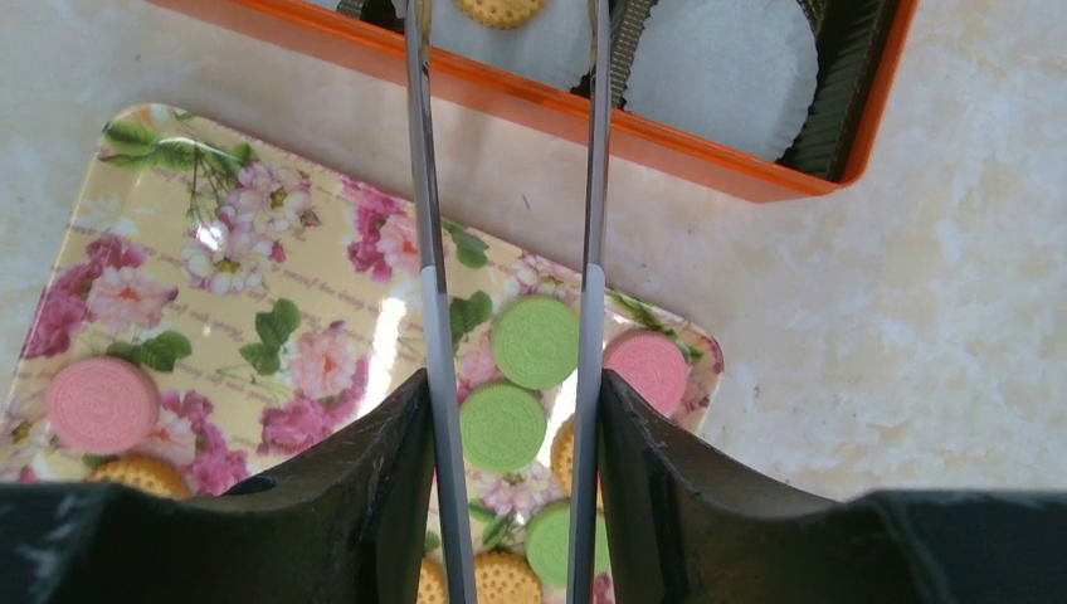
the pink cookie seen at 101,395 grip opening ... 4.7 cm
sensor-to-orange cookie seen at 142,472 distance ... 24.1 cm
